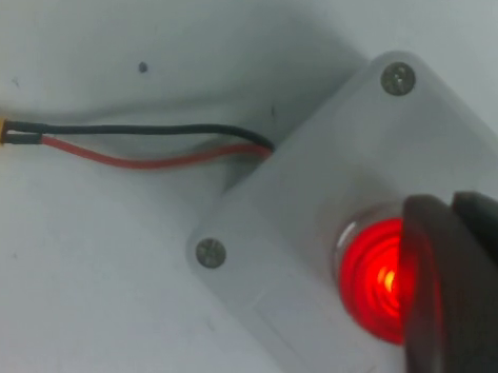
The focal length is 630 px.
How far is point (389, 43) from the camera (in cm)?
21.2
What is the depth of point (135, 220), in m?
0.228
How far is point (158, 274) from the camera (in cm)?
22.7
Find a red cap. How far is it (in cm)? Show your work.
Location: (378, 278)
Endpoints: (370, 226), (371, 332)
Apparent size = √((371 − 370)² + (332 − 226)²) = 106 px
True size ≈ 2.3 cm
Distance = focal length × true size ÷ apparent size = 630 × 2.3 ÷ 106 = 13.7 cm
